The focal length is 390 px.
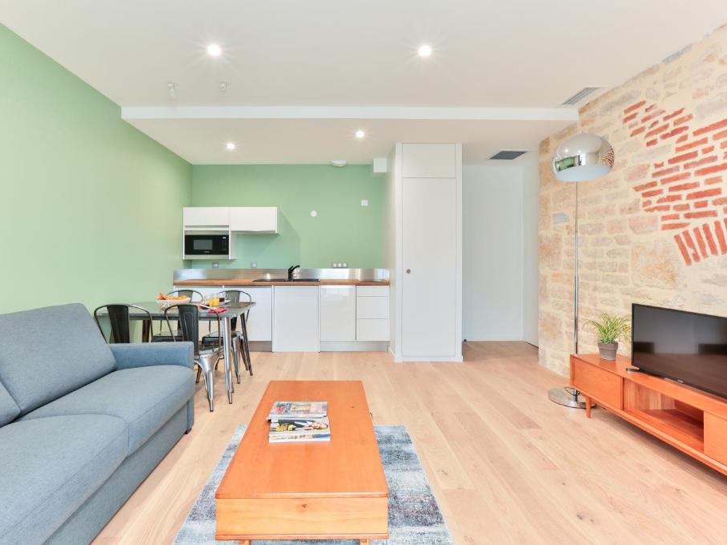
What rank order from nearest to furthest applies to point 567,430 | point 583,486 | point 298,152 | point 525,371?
point 583,486
point 567,430
point 525,371
point 298,152

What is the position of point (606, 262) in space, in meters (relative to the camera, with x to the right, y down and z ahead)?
(2.16, -0.09, 3.47)

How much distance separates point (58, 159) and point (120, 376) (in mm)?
1793

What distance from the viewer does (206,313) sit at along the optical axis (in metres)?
3.33

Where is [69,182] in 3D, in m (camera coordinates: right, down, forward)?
(-2.34, -0.72, 3.06)

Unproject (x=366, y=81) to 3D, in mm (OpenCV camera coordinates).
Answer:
(26, -1601, 3258)

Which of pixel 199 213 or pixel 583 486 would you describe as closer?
pixel 583 486

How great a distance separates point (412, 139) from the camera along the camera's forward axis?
4.43 meters

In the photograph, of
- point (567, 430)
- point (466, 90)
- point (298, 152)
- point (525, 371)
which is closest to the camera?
point (567, 430)

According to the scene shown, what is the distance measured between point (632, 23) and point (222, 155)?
14.7 ft

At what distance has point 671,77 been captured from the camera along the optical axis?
2854 millimetres

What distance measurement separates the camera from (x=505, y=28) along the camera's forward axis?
8.38 feet

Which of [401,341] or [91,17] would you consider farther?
[401,341]

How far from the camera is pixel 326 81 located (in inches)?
128

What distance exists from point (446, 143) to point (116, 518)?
4.37 metres

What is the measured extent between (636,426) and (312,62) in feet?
11.7

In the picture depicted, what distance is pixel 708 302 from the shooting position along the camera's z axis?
2581 millimetres

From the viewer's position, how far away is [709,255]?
8.45 ft

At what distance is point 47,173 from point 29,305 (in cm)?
97

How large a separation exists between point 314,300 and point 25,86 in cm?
335

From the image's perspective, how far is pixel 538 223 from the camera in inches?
193

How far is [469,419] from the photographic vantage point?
2.93 metres

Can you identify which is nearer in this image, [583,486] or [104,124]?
[583,486]
